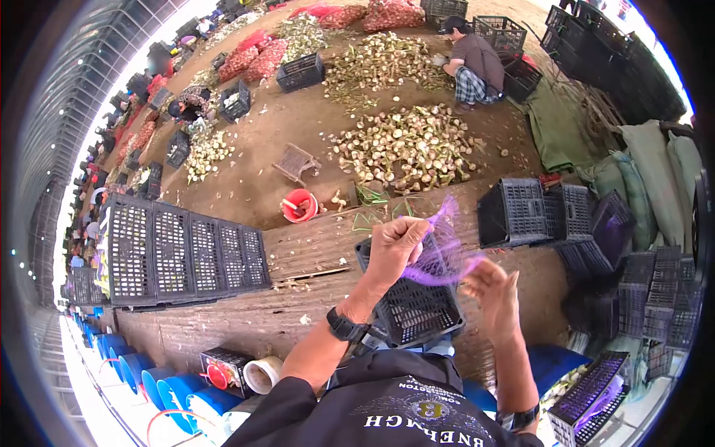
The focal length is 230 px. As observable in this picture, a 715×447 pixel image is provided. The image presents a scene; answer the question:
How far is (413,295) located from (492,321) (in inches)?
27.46

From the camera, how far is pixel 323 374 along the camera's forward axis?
13.18 inches

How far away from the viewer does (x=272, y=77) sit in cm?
212.9

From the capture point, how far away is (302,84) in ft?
6.203

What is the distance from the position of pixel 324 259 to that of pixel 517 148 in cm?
171.0

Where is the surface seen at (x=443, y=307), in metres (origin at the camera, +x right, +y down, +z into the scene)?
(0.360, 0.347, 0.933)

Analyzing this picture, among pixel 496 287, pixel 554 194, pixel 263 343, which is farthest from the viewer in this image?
pixel 263 343

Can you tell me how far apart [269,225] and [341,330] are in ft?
5.258

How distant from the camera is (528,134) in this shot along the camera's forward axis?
145.9 cm

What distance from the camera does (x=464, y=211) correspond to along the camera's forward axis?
51.48 inches

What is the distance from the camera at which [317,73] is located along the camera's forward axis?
1.827 m

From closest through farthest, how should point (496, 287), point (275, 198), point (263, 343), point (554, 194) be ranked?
point (496, 287) → point (554, 194) → point (263, 343) → point (275, 198)

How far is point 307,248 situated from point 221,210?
1025 mm

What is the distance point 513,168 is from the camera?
1.389 metres

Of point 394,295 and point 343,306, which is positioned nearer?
point 343,306

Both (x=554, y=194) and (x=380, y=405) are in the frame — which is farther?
(x=554, y=194)

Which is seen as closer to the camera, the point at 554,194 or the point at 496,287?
the point at 496,287

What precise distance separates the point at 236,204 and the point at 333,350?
1863 millimetres

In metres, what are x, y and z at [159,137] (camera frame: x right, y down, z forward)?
(-3.493, -1.579, 2.514)

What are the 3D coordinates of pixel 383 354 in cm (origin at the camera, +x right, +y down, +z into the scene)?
(5.0, 29.9, 48.9)

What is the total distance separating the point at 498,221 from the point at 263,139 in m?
1.981

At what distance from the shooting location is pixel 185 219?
2.919ft

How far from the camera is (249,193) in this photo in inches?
71.41
